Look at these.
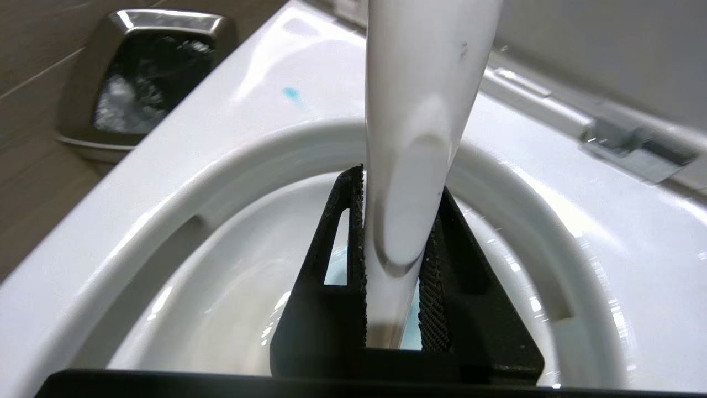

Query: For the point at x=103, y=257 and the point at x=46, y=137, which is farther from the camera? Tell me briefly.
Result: The point at x=46, y=137 is deeper.
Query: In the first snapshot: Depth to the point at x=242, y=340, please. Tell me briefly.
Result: I'd estimate 30.6 centimetres.
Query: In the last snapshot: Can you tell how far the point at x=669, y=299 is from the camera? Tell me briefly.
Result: Roughly 21.5 centimetres.
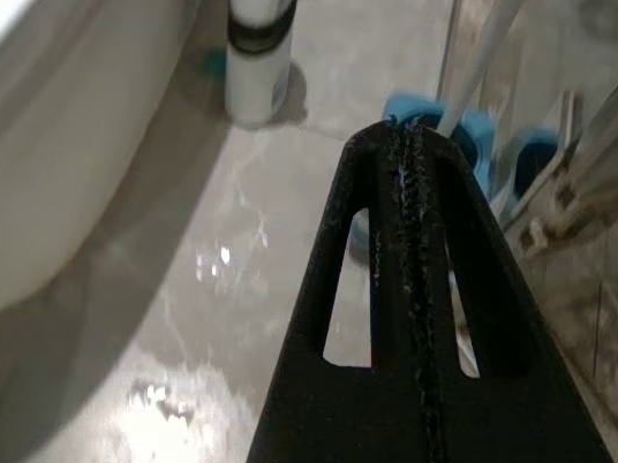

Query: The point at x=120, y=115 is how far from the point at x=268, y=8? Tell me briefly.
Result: approx 18.8 centimetres
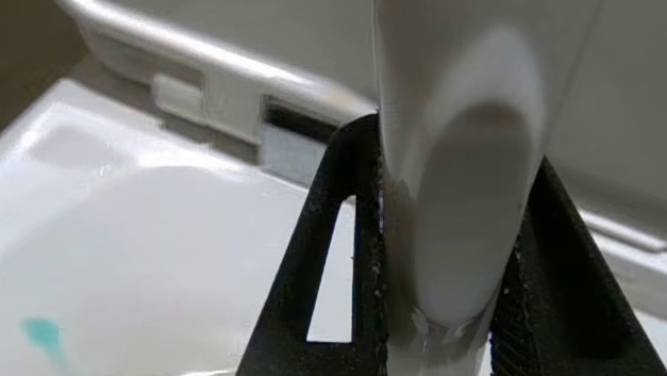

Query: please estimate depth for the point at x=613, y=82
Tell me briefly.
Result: Looks like 17.0 centimetres.
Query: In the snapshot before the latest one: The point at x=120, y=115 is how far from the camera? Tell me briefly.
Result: 73.4 centimetres from the camera.
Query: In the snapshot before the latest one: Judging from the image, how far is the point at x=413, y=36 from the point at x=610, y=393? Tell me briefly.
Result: About 47.7 centimetres apart.
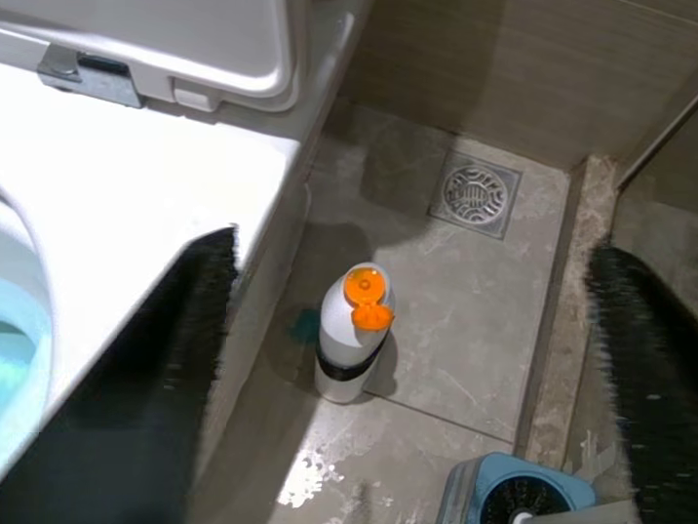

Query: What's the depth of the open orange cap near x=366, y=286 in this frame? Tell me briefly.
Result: It's roughly 47.4 centimetres from the lens.
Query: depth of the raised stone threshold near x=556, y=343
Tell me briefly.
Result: About 69.8 centimetres from the camera.
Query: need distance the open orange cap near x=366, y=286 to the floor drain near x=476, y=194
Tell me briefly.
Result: The distance is about 39.0 centimetres.
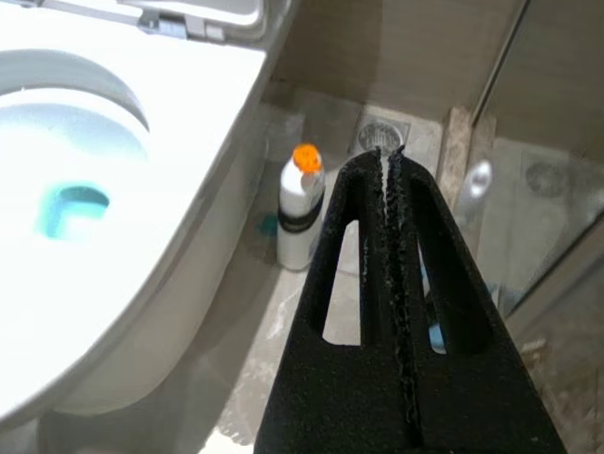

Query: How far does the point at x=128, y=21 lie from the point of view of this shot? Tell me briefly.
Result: The point at x=128, y=21 sits about 63.6 centimetres away.
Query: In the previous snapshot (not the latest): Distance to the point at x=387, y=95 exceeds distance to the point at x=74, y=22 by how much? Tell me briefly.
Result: 51.7 centimetres behind.
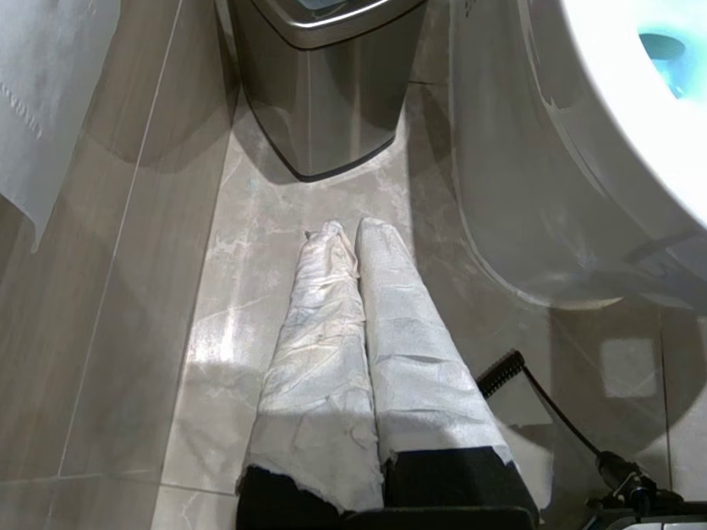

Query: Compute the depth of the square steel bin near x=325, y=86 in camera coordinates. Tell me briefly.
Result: Around 61.0 centimetres.
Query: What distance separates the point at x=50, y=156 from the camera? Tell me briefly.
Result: That's 18.1 centimetres.
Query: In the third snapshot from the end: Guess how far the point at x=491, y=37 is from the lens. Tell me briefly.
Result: Roughly 67.3 centimetres.
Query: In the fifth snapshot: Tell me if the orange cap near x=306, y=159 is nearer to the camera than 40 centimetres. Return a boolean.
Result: False
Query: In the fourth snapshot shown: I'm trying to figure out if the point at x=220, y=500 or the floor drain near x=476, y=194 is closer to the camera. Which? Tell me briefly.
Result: Going with the point at x=220, y=500.
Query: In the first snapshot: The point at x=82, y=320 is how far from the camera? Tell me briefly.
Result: Roughly 19.4 centimetres.
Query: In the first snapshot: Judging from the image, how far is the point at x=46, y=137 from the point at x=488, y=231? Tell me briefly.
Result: ~58.5 centimetres
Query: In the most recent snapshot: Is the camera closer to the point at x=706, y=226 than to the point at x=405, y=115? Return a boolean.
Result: True
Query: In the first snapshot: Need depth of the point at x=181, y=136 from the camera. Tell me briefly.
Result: The point at x=181, y=136 sits about 24.1 centimetres away.
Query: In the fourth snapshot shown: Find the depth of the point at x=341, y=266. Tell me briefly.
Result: 76.6 centimetres or so.
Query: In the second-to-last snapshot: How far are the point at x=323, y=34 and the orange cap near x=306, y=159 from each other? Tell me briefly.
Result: Straight line: 38.0 centimetres.
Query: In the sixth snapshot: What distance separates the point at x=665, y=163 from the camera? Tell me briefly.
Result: Roughly 34.6 centimetres from the viewpoint.
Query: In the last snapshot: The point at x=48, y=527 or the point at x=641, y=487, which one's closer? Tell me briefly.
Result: The point at x=48, y=527 is the nearer one.
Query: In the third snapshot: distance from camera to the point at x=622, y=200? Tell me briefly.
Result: I'd estimate 19.4 centimetres.
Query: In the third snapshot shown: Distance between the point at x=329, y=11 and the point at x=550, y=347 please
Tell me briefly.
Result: About 13.6 centimetres, straight-line.
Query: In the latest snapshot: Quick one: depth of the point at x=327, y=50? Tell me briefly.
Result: Approximately 55.1 centimetres.
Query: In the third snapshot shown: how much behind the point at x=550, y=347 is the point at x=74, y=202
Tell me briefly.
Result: Looks like 14.7 centimetres.
